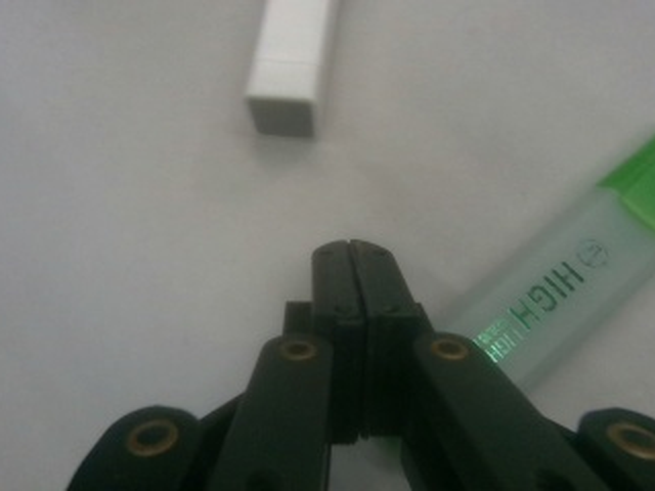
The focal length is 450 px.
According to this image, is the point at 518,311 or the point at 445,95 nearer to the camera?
the point at 518,311

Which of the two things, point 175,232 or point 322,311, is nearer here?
point 322,311

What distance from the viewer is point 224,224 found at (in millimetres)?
125

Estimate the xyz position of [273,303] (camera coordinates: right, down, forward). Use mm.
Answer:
(-14, 15, 116)

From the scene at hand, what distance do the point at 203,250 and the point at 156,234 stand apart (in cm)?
1.5

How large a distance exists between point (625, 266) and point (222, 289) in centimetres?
10.0

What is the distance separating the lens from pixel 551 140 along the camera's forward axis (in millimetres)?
132

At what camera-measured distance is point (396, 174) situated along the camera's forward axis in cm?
12.9

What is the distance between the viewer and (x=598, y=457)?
0.054 meters

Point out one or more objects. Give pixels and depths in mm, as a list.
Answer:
- green-capped highlighter [592,254]: 108 mm
- white tube [291,62]: 117 mm

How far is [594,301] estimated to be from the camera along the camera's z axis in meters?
0.108

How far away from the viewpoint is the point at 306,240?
0.402 ft

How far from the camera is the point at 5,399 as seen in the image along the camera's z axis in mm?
109

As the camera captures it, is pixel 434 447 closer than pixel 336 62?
Yes

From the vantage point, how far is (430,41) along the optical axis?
5.74 inches

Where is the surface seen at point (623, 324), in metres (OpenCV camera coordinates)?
(0.073, 0.020, 0.113)

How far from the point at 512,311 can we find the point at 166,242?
9.2 cm

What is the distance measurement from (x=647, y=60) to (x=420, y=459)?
14.3 centimetres
